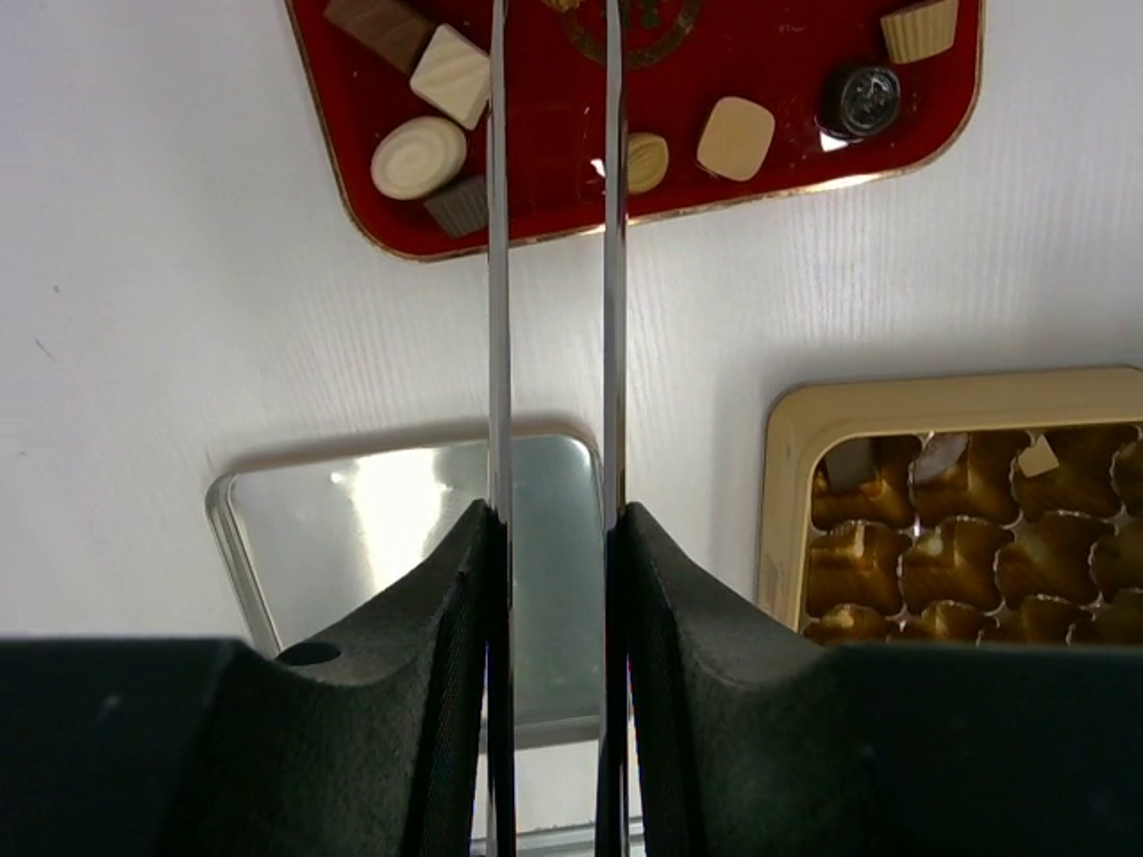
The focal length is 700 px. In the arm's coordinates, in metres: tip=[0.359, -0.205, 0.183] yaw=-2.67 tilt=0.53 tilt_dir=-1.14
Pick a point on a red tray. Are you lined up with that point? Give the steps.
Red tray: pixel (768, 52)
Spot straight below the gripper: (551, 341)
Error right in the image: about 0.081 m
Error up in the image: about 0.113 m
Image right, in the arm's axes = (cos(yaw), sin(yaw)) = (cos(-2.67), sin(-2.67)) = (-0.891, -0.454)
Image up, in the arm's axes = (-sin(yaw), cos(yaw)) = (0.454, -0.891)
Move = error right * image right + error up * image up = 0.081 * (-0.891, -0.454) + 0.113 * (0.454, -0.891) = (-0.021, -0.137) m
New position = tip + move = (0.359, -0.205) + (-0.021, -0.137) = (0.338, -0.342) m
Distance to move = sqrt((-0.021)^2 + (-0.137)^2) = 0.139 m
Lined up (within 0.02 m)? 0.139 >= 0.02, so no
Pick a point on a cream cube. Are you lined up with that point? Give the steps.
Cream cube: pixel (450, 75)
Spot straight below the gripper: (551, 341)
Error right in the image: about -0.037 m
Error up in the image: about 0.102 m
Image right, in the arm's axes = (cos(yaw), sin(yaw)) = (cos(-2.67), sin(-2.67)) = (-0.891, -0.454)
Image up, in the arm's axes = (-sin(yaw), cos(yaw)) = (0.454, -0.891)
Move = error right * image right + error up * image up = -0.037 * (-0.891, -0.454) + 0.102 * (0.454, -0.891) = (0.079, -0.074) m
New position = tip + move = (0.359, -0.205) + (0.079, -0.074) = (0.438, -0.279) m
Distance to move = sqrt(0.079^2 + (-0.074)^2) = 0.108 m
Lined up (within 0.02 m)? 0.108 >= 0.02, so no
